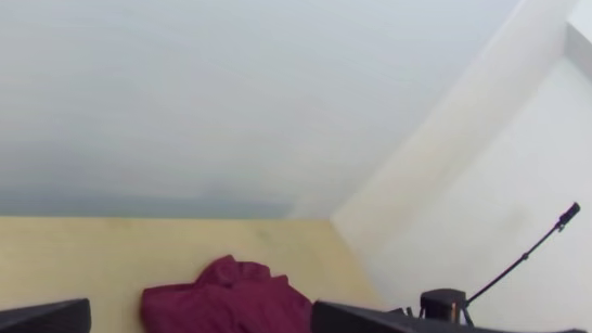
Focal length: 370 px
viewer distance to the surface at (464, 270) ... 1.907 metres.
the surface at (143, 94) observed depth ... 0.545 metres.
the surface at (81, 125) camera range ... 0.508 metres.
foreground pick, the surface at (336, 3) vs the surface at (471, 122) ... The surface at (336, 3).
